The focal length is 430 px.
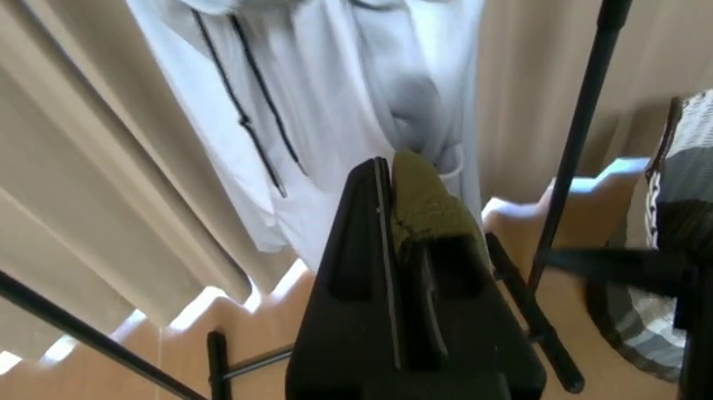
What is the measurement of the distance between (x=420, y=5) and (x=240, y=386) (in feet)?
3.42

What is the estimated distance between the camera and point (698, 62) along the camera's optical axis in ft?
3.04

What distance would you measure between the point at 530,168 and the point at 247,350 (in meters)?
0.84

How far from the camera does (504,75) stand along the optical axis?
2.694 ft

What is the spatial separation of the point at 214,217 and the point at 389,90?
725 millimetres

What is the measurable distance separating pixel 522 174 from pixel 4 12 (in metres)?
1.02

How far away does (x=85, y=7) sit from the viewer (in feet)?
1.77

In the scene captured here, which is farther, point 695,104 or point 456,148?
point 695,104

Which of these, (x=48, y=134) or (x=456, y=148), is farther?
(x=48, y=134)

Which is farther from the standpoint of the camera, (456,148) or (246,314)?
(246,314)

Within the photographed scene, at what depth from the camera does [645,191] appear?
2.139ft

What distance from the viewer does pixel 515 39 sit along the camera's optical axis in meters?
0.77

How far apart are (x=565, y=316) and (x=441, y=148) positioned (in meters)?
0.92

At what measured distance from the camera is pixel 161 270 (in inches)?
40.06

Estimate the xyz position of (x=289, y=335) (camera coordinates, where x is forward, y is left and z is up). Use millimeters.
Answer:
(1096, 172, -346)

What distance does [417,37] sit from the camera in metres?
0.20

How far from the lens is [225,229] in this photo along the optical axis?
0.92 m

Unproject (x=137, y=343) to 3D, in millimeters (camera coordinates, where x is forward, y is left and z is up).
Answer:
(1147, 588, -385)

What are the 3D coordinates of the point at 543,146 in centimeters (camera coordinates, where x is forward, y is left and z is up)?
(99.7, -43.6, 12.7)

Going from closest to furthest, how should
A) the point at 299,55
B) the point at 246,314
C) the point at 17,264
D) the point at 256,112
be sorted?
the point at 299,55 < the point at 256,112 < the point at 17,264 < the point at 246,314

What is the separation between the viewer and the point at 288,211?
497 millimetres

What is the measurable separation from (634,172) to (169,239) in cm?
123.4

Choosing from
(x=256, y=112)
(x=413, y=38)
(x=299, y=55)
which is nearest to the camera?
(x=413, y=38)
